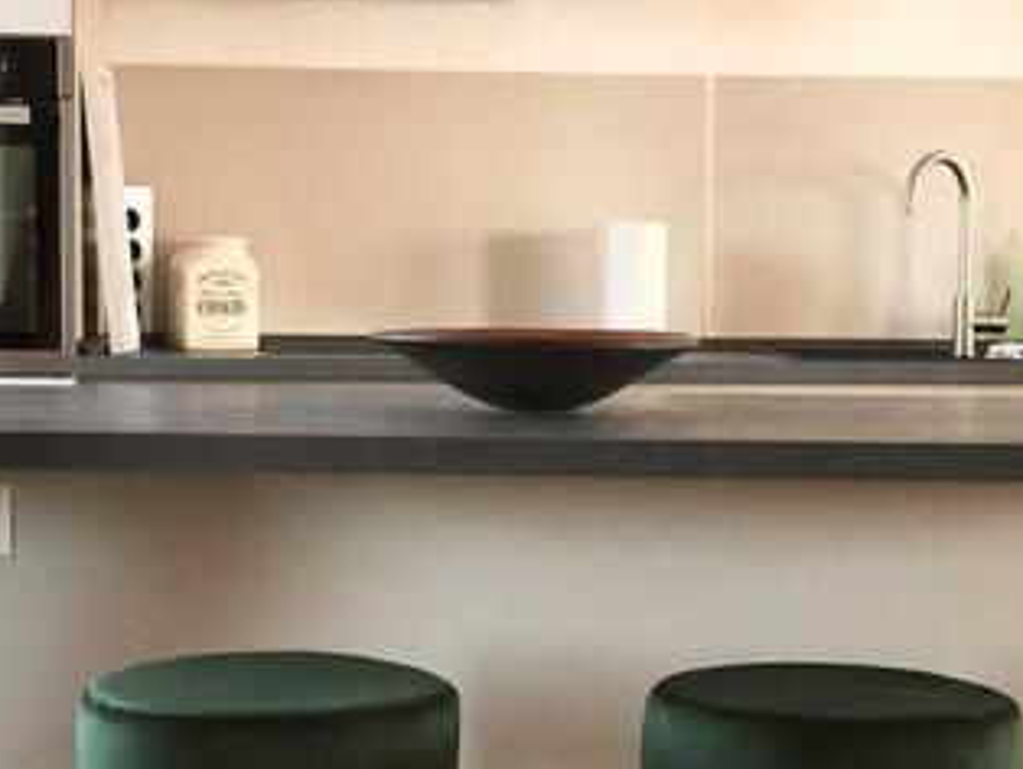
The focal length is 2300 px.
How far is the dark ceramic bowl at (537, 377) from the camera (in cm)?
263.3
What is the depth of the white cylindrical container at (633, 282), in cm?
471.5
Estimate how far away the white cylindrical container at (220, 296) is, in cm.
462.1
